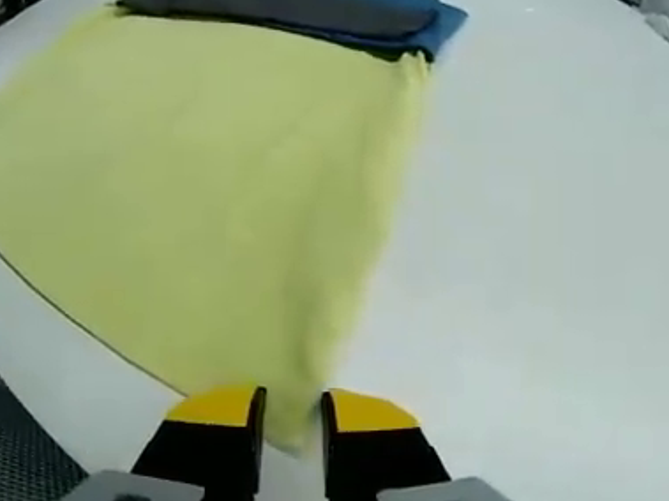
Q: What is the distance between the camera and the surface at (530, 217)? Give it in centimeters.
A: 17.2 centimeters
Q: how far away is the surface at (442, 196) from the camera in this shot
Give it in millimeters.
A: 175 millimeters
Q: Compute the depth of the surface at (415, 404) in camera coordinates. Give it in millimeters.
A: 124 millimeters
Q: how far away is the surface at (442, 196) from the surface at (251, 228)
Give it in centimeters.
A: 9.1 centimeters
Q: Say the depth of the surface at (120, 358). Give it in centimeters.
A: 12.3 centimeters
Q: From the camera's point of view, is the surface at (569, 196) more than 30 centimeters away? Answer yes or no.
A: No
